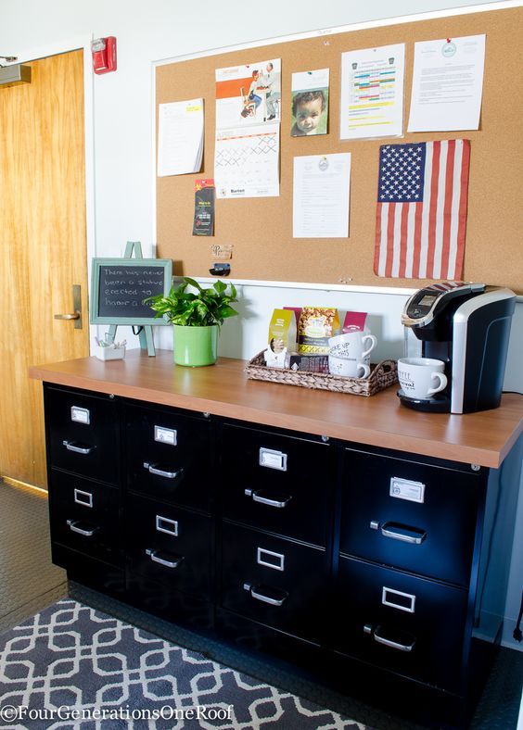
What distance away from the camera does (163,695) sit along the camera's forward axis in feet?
5.62

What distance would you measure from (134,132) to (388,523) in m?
1.88

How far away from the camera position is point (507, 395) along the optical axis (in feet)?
5.83

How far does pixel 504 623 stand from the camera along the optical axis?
195 centimetres

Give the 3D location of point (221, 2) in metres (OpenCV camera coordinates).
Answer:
(-0.15, -1.31, 2.17)

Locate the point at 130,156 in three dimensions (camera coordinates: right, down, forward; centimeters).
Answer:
(-55, -87, 250)

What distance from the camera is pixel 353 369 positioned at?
178 cm

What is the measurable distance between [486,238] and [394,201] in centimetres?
32

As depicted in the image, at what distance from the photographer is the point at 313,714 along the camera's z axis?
1.65 meters

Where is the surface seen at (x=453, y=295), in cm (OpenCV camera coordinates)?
(50, -18, 155)

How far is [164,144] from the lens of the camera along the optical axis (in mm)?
2383

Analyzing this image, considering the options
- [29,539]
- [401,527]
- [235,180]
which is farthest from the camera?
[29,539]

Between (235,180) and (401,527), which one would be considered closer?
(401,527)

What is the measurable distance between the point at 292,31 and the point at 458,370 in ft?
4.32

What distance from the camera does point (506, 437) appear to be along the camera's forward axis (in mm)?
1364

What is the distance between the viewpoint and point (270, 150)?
7.02 ft

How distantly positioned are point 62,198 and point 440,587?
2298 millimetres

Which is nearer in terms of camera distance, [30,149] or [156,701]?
[156,701]

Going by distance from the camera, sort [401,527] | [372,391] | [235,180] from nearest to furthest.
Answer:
[401,527], [372,391], [235,180]

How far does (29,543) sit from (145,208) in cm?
152

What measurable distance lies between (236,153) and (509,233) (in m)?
1.02

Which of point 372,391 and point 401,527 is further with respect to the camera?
point 372,391

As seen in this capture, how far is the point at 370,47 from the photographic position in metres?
1.90
